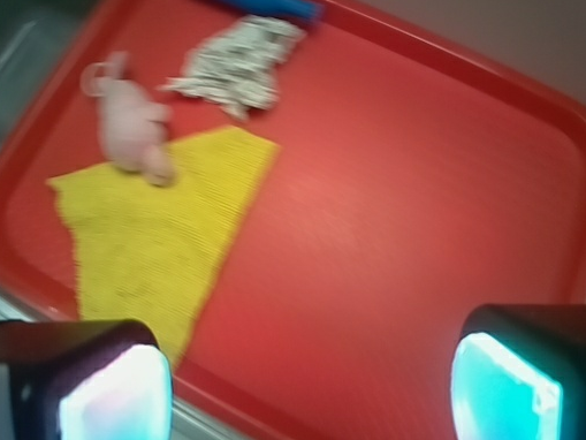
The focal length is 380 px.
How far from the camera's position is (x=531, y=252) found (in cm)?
25.3

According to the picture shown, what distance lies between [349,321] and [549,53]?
0.232 m

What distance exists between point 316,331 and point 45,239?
0.652ft

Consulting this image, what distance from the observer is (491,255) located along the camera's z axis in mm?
253

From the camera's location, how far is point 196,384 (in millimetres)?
240

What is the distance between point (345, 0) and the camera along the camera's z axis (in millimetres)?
280

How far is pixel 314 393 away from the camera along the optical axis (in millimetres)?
240

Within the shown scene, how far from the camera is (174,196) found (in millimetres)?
261

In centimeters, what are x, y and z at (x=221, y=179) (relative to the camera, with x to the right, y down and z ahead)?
(-5.0, -2.8, 26.4)

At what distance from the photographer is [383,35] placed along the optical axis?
0.918 feet

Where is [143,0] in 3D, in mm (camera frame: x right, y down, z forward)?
(-124, -180, 298)

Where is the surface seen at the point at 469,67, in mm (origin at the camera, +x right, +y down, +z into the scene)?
(131, -113, 271)

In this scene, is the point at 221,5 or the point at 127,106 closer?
the point at 127,106

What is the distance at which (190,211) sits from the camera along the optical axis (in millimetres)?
260

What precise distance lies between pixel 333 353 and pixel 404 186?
12.2cm

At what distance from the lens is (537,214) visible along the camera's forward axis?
0.258m

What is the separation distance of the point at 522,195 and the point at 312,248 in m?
0.153

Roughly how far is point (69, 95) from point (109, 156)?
78 mm

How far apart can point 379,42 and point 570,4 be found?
12.8cm
